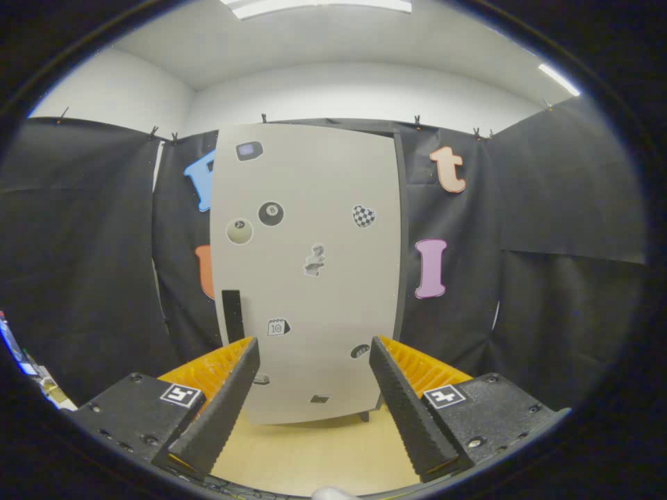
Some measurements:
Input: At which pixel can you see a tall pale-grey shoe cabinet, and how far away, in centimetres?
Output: (306, 270), 39 cm
